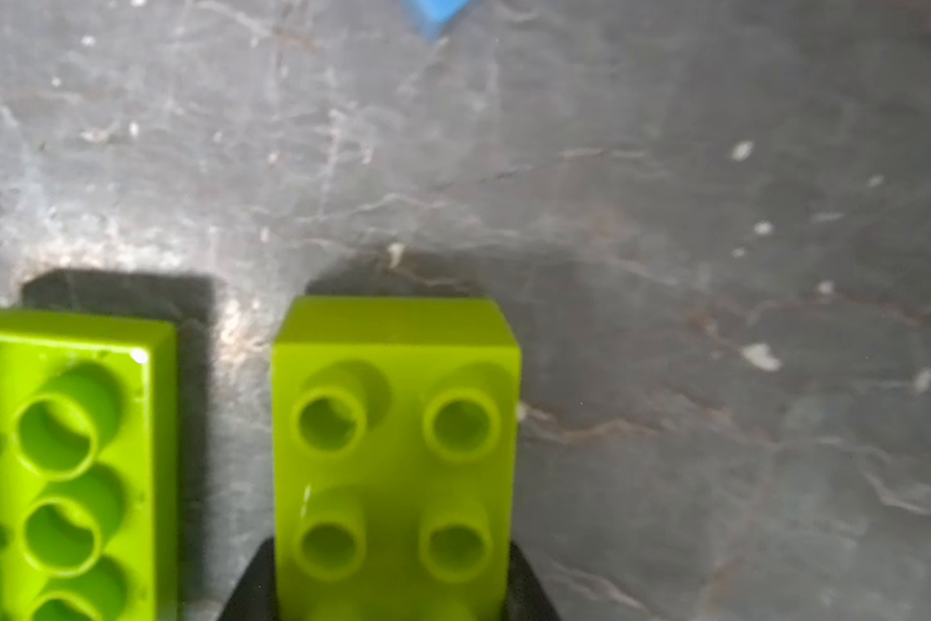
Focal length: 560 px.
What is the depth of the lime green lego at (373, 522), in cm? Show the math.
True size ≈ 3.1 cm
Edge pixels: (275, 522), (509, 522)
Size in the image = 509 − 275 = 234 px
Depth = focal length × true size / size in the image = 560 × 3.1 / 234 = 7.4 cm
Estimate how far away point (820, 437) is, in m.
0.09
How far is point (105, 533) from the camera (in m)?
0.09
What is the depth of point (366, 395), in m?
0.07
